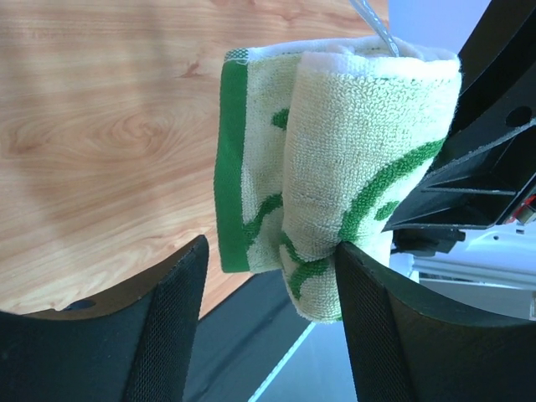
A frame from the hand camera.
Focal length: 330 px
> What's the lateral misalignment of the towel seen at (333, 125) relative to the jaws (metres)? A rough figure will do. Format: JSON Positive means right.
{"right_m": 0.02}
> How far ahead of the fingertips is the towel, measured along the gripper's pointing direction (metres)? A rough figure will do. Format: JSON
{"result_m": 0.01}
